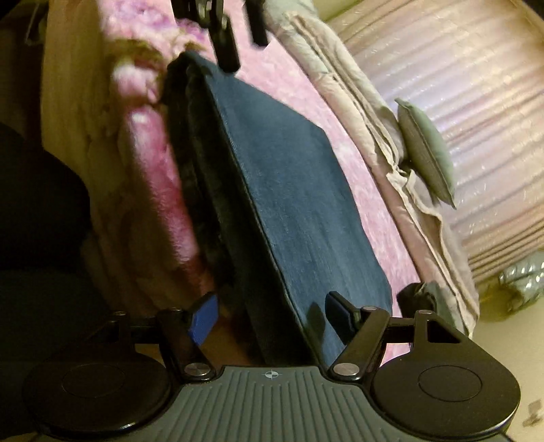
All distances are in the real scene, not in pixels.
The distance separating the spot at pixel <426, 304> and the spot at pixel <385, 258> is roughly 13.0 cm.
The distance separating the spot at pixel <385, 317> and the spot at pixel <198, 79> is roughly 20.7 cm.
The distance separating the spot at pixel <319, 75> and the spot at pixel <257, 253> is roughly 75.2 cm.
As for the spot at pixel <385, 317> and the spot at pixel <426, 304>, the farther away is the spot at pixel <426, 304>.
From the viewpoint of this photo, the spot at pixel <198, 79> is 17.0 cm away.
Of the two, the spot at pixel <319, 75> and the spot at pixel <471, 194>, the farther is the spot at pixel <471, 194>.
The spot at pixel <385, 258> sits 47.7 cm from the camera.
